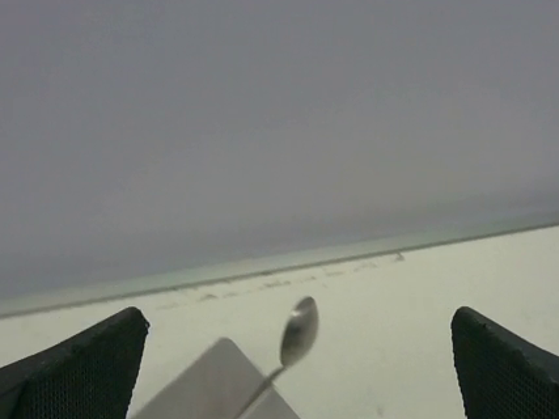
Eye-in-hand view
(1) Given the gripper's current pointing direction, how far ahead of the fingertips is the silver spoon? Reply in plain English.
Solution: Roughly 11.8 centimeters ahead of the tips.
